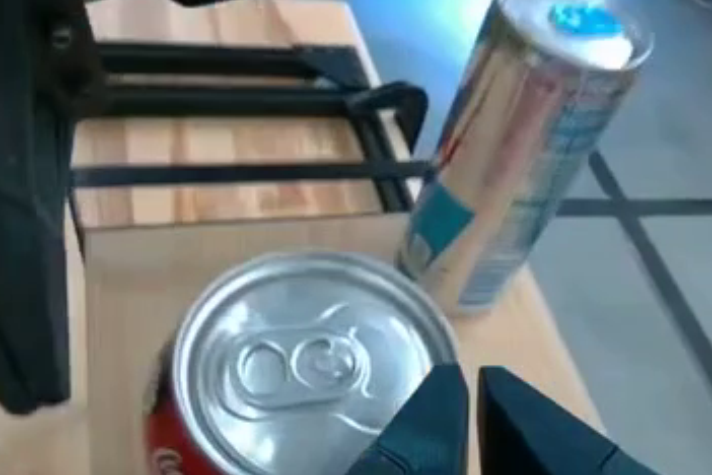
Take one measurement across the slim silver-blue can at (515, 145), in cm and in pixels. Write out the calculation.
Physical span ≈ 5.0 cm
Edges: (451, 106), (574, 181)
Span in pixels = sqrt((574 - 451)^2 + (181 - 106)^2) = 144 px
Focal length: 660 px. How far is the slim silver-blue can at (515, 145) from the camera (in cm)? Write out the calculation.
Distance = focal length * physical span / span in pixels = 660 * 5.0 / 144 = 22.9 cm
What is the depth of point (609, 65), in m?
0.199
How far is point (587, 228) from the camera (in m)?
1.907
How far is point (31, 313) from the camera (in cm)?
12.1
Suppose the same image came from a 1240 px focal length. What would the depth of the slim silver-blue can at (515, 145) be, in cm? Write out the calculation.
Distance = focal length * physical span / span in pixels = 1240 * 5.0 / 144 = 43.1 cm
